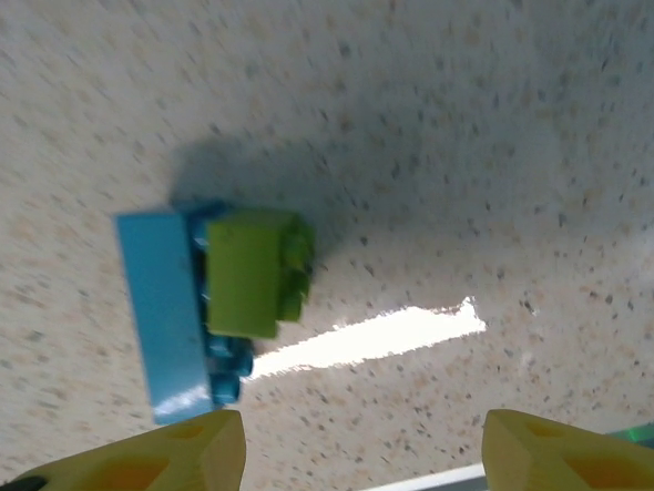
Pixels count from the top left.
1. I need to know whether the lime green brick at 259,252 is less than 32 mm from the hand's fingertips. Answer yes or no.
No.
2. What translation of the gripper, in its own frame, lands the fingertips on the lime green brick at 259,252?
Left 27 mm; up 26 mm; forward 36 mm.
